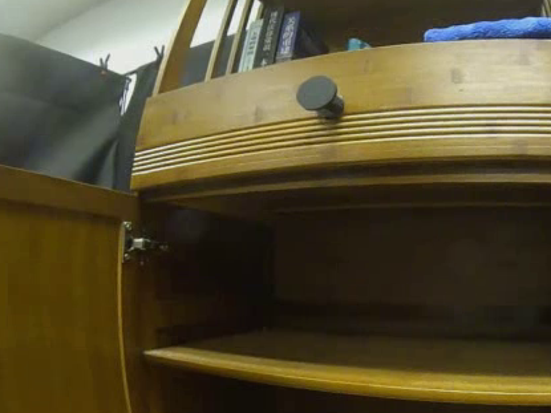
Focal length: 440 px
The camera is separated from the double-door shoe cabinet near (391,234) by 76.8 cm.
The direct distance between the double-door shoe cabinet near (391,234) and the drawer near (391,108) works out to 41.7 cm.
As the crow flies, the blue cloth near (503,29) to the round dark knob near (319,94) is 22.8 cm.
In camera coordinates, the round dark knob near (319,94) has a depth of 40.2 cm.
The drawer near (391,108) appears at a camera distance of 40.3 cm.
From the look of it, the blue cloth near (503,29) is 39.4 cm from the camera.
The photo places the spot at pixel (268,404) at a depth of 78.3 cm.
